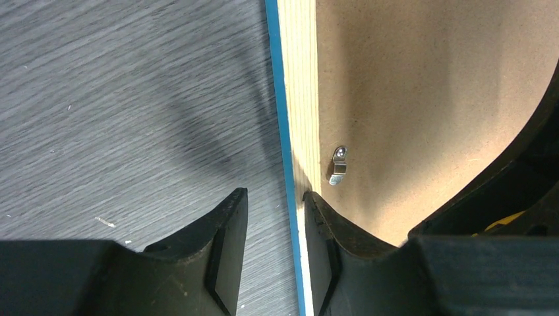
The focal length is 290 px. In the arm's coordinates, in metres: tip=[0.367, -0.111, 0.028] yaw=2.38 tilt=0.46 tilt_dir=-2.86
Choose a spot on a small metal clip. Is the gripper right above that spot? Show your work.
Small metal clip: at (338, 159)
Where the gripper would land: (268, 179)
Offset right in the image ≈ 0.042 m
Offset up in the image ≈ 0.008 m
Image right, in the arm's axes = (cos(yaw), sin(yaw)) = (cos(2.38), sin(2.38)) = (-0.724, 0.690)
Image up, in the arm's axes = (-sin(yaw), cos(yaw)) = (-0.690, -0.724)
Move = offset right × image right + offset up × image up = 0.042 × (-0.724, 0.690) + 0.008 × (-0.690, -0.724) = (-0.036, 0.023) m
Target = tip + move = (0.367, -0.111) + (-0.036, 0.023) = (0.331, -0.088) m
Length of the move = √((-0.036)² + 0.023²) = 0.043 m
Lined up (within 0.02 m)? 0.043 ≥ 0.02, so no
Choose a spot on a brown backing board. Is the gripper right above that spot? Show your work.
Brown backing board: at (436, 67)
Where the gripper would land: (268, 179)
Offset right in the image ≈ 0.094 m
Offset up in the image ≈ 0.059 m
Image right, in the arm's axes = (cos(yaw), sin(yaw)) = (cos(2.38), sin(2.38)) = (-0.724, 0.690)
Image up, in the arm's axes = (-sin(yaw), cos(yaw)) = (-0.690, -0.724)
Move = offset right × image right + offset up × image up = 0.094 × (-0.724, 0.690) + 0.059 × (-0.690, -0.724) = (-0.109, 0.022) m
Target = tip + move = (0.367, -0.111) + (-0.109, 0.022) = (0.258, -0.089) m
Length of the move = √((-0.109)² + 0.022²) = 0.111 m
Lined up (within 0.02 m)? 0.111 ≥ 0.02, so no
